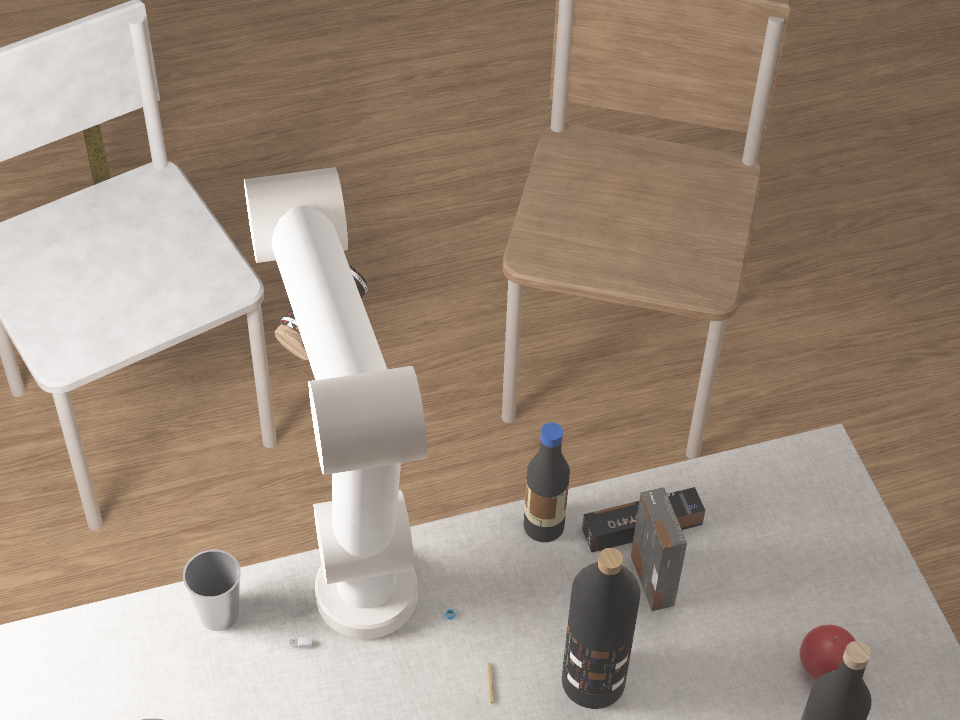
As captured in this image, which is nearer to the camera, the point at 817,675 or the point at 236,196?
the point at 817,675

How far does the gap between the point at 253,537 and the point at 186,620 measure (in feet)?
3.116

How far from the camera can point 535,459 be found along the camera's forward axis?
2488mm

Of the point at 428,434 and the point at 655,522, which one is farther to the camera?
the point at 428,434

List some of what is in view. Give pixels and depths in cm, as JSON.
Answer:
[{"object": "box", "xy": [658, 549], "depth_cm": 242.8}]

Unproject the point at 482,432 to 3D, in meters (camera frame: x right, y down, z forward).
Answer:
(0.005, 0.147, 3.625)

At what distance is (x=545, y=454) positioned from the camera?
2.458 meters

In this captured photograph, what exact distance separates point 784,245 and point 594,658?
183.4cm

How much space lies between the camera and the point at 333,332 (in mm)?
2098

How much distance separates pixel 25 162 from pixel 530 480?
79.60 inches

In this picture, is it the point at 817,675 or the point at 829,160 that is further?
the point at 829,160

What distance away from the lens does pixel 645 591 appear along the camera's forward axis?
2.543m

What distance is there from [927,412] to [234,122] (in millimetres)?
1706

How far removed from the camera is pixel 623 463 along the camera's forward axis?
3583 millimetres

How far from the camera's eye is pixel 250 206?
2.264 m

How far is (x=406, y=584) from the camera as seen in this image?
2.510 metres

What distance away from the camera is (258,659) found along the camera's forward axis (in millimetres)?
2471

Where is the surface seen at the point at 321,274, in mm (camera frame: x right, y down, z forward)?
(-193, -104, 2174)
